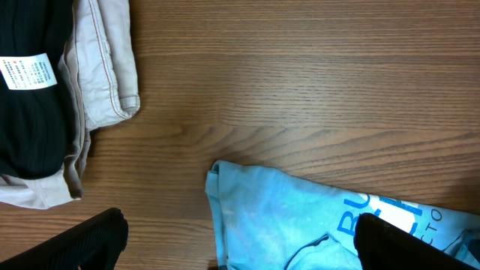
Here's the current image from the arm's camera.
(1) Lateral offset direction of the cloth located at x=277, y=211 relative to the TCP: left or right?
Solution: Right, judging by the image.
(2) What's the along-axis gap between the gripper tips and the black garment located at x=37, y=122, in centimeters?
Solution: 12.1 cm forward.
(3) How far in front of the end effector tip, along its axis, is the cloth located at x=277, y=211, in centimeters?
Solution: Something like 15.0 cm.
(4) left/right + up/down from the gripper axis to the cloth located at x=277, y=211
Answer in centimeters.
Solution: Move the gripper 4.5 cm right and 13.6 cm down.
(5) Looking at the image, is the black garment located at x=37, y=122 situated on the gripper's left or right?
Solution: Looks like left.
